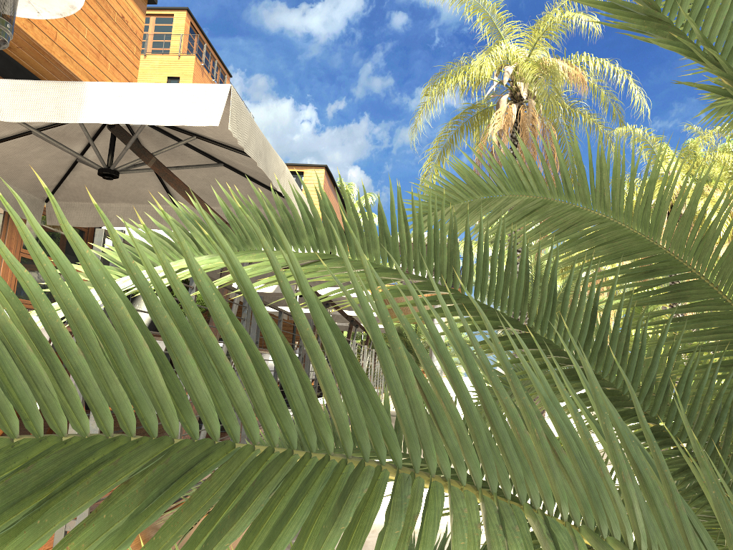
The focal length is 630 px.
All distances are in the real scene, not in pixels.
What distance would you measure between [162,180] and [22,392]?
4756mm

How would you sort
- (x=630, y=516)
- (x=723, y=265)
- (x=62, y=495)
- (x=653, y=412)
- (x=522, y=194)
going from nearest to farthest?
(x=62, y=495), (x=630, y=516), (x=653, y=412), (x=723, y=265), (x=522, y=194)

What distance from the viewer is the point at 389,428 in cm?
63

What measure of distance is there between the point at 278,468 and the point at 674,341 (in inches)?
52.4

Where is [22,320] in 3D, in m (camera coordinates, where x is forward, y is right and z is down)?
(0.59, -0.32, 0.05)

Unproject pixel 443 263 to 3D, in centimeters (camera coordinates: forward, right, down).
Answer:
(159, 19, 0)

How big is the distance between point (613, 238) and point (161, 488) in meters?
1.95

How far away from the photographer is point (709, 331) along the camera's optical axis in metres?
1.73

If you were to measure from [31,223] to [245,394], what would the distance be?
11.2 inches

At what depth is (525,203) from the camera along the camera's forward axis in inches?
98.0

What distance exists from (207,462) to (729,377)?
1.34m

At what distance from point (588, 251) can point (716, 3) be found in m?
0.98

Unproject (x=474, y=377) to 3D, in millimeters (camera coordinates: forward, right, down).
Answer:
(736, 126, 133)

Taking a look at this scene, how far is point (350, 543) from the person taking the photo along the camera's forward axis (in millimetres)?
489

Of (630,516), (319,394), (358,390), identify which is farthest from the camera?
(319,394)

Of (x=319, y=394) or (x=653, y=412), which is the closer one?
(x=653, y=412)

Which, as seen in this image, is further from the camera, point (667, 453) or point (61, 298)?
point (667, 453)

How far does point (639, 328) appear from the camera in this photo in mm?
1544

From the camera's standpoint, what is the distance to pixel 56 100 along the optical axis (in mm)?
3008

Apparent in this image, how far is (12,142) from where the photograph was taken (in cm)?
442

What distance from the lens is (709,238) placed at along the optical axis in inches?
74.1

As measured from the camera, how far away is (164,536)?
0.42 meters

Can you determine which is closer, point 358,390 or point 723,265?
point 358,390
